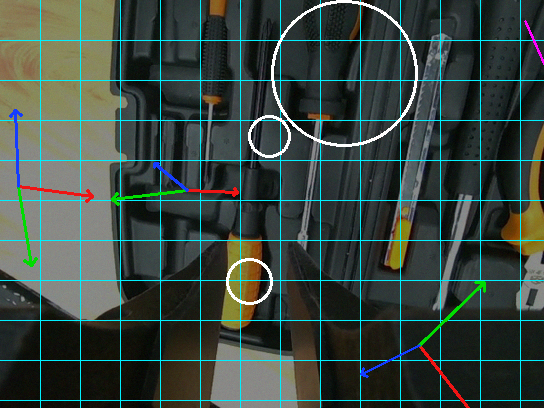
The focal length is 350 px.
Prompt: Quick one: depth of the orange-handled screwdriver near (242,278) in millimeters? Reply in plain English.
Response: 214 mm.

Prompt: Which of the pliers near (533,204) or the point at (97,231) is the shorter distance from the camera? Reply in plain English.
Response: The pliers near (533,204) is closer to the camera.

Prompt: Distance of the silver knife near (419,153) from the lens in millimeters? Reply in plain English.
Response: It's about 186 mm away.

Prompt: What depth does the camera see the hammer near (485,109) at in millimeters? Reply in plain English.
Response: The camera is 181 mm from the hammer near (485,109).

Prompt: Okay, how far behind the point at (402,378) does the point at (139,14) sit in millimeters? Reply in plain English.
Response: It's 163 mm deeper.

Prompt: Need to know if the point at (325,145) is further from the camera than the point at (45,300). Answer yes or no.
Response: No

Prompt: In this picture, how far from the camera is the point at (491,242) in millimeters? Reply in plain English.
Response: 204 mm or so.

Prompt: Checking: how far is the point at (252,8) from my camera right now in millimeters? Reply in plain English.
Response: The point at (252,8) sits about 186 mm away.

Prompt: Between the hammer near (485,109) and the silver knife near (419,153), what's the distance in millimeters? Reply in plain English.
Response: Just about 40 mm.

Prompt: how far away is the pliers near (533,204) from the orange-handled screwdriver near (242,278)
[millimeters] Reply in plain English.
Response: They're about 164 mm apart.

